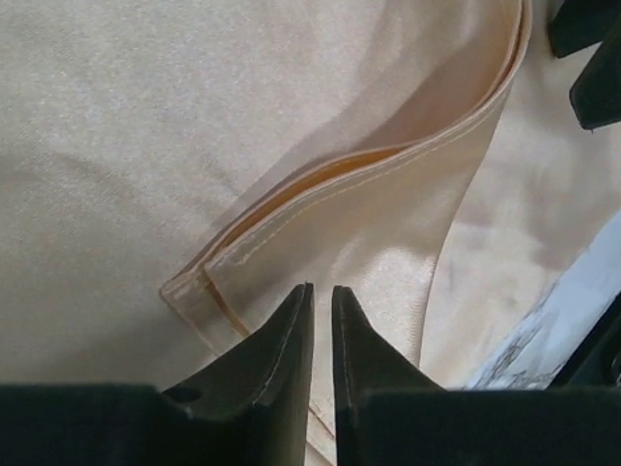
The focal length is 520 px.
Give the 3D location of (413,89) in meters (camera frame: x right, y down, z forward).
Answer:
(0.033, -0.046, 0.163)

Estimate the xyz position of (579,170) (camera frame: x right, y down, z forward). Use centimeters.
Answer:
(12.6, -2.9, 23.5)

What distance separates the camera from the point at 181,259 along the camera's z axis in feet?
0.460

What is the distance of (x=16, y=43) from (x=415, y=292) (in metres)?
0.146

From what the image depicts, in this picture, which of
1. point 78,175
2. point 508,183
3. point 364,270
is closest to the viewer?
point 78,175

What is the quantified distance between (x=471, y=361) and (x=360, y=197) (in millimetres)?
118

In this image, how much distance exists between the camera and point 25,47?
10.7 cm

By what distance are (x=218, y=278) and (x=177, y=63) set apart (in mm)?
57

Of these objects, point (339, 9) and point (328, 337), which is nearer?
point (339, 9)

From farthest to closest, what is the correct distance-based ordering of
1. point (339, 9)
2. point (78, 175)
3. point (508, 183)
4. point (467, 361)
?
point (467, 361), point (508, 183), point (339, 9), point (78, 175)

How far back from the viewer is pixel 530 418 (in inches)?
1.23

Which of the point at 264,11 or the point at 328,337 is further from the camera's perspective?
the point at 328,337

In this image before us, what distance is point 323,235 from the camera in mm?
163

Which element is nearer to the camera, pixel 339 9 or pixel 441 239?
pixel 339 9

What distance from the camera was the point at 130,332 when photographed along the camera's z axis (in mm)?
139

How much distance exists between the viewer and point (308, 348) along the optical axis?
0.444 feet

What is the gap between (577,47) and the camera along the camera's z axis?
0.191 m

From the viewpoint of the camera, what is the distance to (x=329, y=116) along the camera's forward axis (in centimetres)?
15.1

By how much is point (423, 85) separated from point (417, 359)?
111mm

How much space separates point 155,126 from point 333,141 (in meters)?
0.052

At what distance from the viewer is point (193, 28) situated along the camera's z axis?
123mm

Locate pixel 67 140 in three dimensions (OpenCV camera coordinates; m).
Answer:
(-0.053, -0.020, 0.116)

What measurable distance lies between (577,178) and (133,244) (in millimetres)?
202
